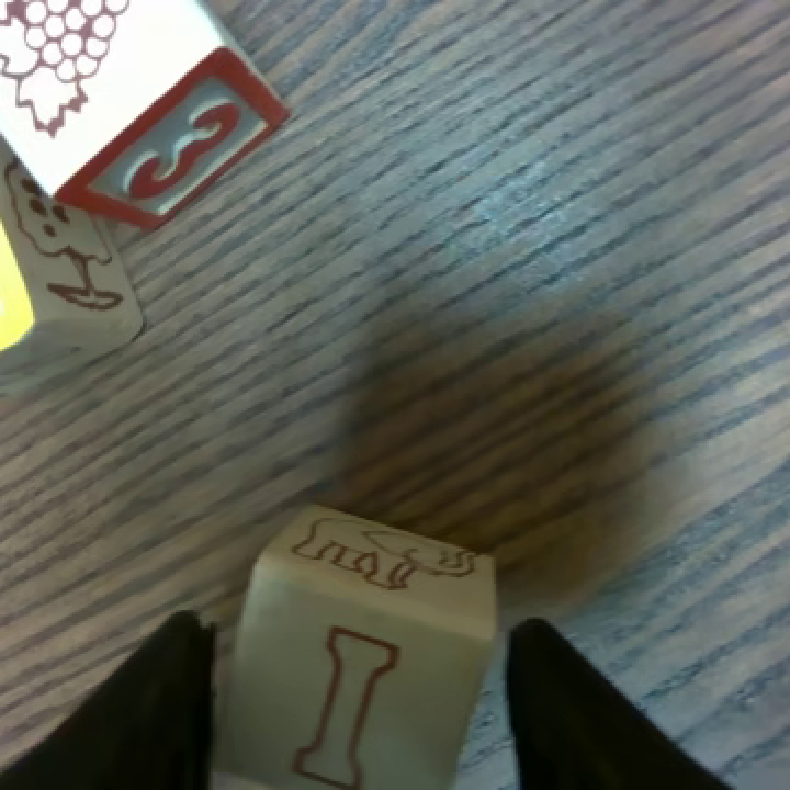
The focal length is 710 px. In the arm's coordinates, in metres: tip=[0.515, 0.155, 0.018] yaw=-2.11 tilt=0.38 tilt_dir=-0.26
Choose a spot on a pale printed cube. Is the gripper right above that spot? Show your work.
Pale printed cube: pixel (369, 622)
Going straight down, the gripper lands at: (378, 653)
Gap right in the picture ≈ 0.000 m
Gap up in the picture ≈ 0.009 m
Picture right, in the arm's axes = (cos(yaw), sin(yaw)) = (cos(-2.11), sin(-2.11)) = (-0.513, -0.858)
Picture up, in the arm's axes = (-sin(yaw), cos(yaw)) = (0.858, -0.513)
Move = gap right × picture right + gap up × picture up = 0.000 × (-0.513, -0.858) + 0.009 × (0.858, -0.513) = (0.008, -0.005) m
Goal = tip + move = (0.515, 0.155) + (0.008, -0.005) = (0.523, 0.150) m
Length of the move = √(0.008² + (-0.005)²) = 0.009 m
Lined up (within 0.02 m)? 0.009 < 0.02, so yes
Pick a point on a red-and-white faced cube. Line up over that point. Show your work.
Red-and-white faced cube: pixel (130, 102)
Going straight down, the gripper lands at: (378, 653)
Gap right in the picture ≈ -0.030 m
Gap up in the picture ≈ 0.070 m
Picture right, in the arm's axes = (cos(yaw), sin(yaw)) = (cos(-2.11), sin(-2.11)) = (-0.513, -0.858)
Picture up, in the arm's axes = (-sin(yaw), cos(yaw)) = (0.858, -0.513)
Move = gap right × picture right + gap up × picture up = -0.030 × (-0.513, -0.858) + 0.070 × (0.858, -0.513) = (0.075, -0.010) m
Goal = tip + move = (0.515, 0.155) + (0.075, -0.010) = (0.590, 0.145) m
Length of the move = √(0.075² + (-0.010)²) = 0.076 m
Lined up already (within 0.02 m)? 0.076 ≥ 0.02, so no
